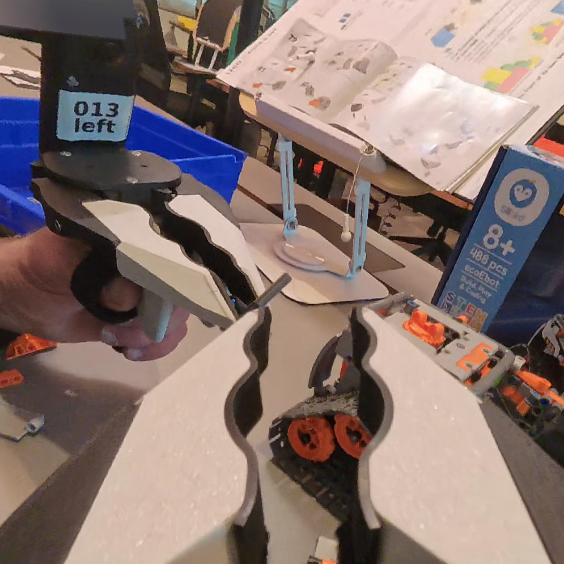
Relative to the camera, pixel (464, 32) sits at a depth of 55.4 cm.
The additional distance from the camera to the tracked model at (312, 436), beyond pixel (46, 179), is 5.5 cm.
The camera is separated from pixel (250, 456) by 7.8 cm.
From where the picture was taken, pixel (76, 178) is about 24.9 cm away.
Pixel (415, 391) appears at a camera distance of 9.3 cm.
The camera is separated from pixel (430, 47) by 56.1 cm.
